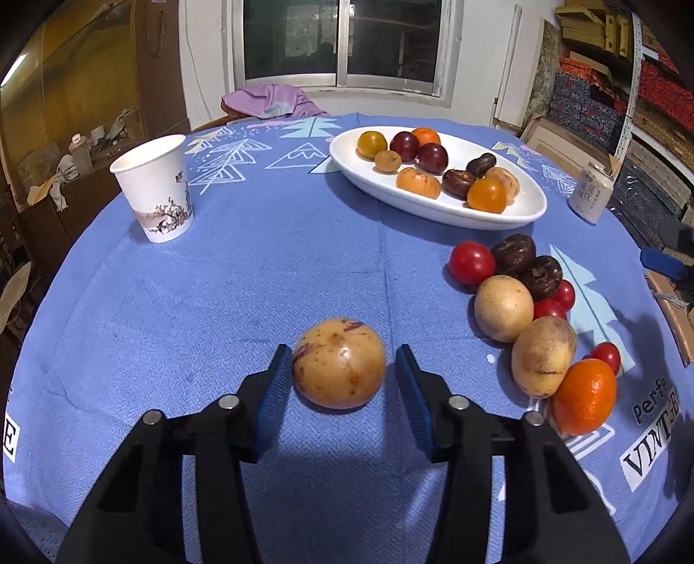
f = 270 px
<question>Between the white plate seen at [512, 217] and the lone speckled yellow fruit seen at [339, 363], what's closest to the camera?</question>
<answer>Depth-wise, of the white plate seen at [512, 217] and the lone speckled yellow fruit seen at [339, 363], the nearer is the lone speckled yellow fruit.</answer>
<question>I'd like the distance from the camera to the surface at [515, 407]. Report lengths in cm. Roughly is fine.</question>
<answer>The camera depth at the surface at [515, 407] is 12cm.</answer>
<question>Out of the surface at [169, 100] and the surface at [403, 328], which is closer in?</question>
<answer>Comparing how far the surface at [169, 100] and the surface at [403, 328] are from the camera, the nearer is the surface at [403, 328].</answer>
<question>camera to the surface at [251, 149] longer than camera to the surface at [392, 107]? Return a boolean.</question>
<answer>false</answer>
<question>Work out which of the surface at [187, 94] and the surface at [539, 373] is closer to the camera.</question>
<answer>Of the surface at [187, 94] and the surface at [539, 373], the one in front from the camera's view is the surface at [539, 373].</answer>
